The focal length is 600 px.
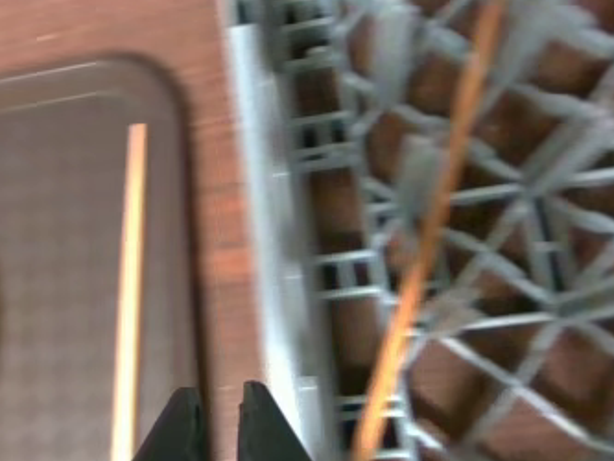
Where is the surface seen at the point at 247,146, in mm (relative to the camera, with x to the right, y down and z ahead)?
(-20, -28, 197)

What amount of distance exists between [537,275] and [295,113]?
0.418 ft

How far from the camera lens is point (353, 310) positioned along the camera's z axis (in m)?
0.275

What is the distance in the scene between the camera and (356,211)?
0.933 ft

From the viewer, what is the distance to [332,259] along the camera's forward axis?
273mm

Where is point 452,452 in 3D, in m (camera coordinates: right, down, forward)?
(0.057, 0.089, 0.253)

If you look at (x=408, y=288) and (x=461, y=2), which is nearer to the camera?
(x=408, y=288)

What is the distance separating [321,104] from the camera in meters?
0.294

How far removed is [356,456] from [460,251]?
96mm

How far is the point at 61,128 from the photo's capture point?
308mm

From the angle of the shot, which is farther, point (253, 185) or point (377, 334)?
point (377, 334)

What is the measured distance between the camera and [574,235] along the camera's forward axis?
270 mm

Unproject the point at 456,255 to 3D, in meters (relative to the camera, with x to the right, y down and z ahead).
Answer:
(0.062, 0.010, 0.271)

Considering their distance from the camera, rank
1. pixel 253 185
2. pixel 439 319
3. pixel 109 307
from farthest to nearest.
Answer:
1. pixel 109 307
2. pixel 439 319
3. pixel 253 185

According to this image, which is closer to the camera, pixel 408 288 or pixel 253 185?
pixel 253 185

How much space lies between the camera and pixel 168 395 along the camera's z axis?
0.274 m

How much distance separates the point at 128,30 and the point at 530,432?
0.911 feet

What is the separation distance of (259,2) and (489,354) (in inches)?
6.72

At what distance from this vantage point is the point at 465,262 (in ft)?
0.885

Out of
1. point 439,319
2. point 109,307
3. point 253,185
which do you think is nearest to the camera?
point 253,185

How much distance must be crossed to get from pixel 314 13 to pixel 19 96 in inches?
6.57

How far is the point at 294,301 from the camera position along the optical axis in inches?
7.51

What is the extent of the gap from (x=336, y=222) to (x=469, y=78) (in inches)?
3.50
